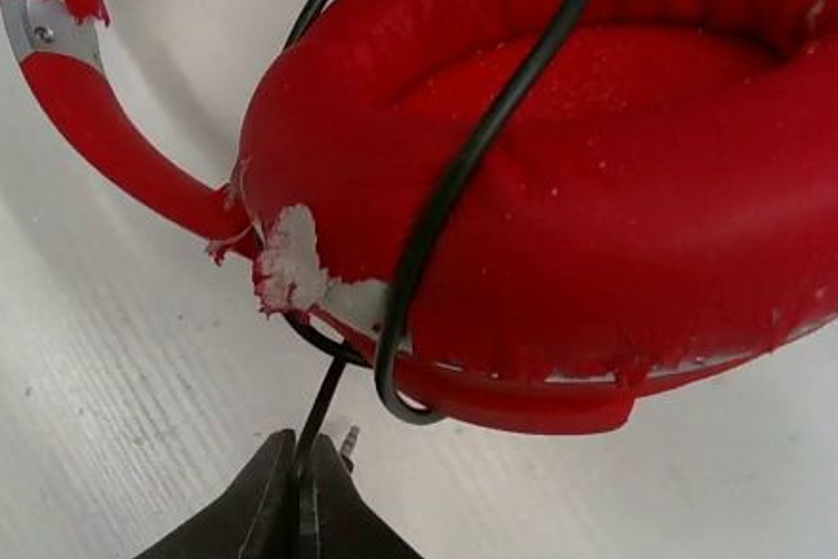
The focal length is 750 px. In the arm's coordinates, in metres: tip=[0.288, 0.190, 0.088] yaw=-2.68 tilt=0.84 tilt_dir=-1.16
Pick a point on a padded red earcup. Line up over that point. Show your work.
Padded red earcup: at (617, 168)
Going straight down, the gripper lands at: (296, 416)
Offset right in the image ≈ 0.042 m
Offset up in the image ≈ 0.046 m
Image right, in the arm's axes = (cos(yaw), sin(yaw)) = (cos(-2.68), sin(-2.68)) = (-0.895, -0.445)
Image up, in the arm's axes = (-sin(yaw), cos(yaw)) = (0.445, -0.895)
Move = offset right * image right + offset up * image up = 0.042 * (-0.895, -0.445) + 0.046 * (0.445, -0.895) = (-0.017, -0.060) m
New position = tip + move = (0.288, 0.190) + (-0.017, -0.060) = (0.271, 0.130) m
Length of the move = sqrt((-0.017)^2 + (-0.060)^2) = 0.062 m
Lined up already (within 0.02 m)? 0.062 >= 0.02, so no
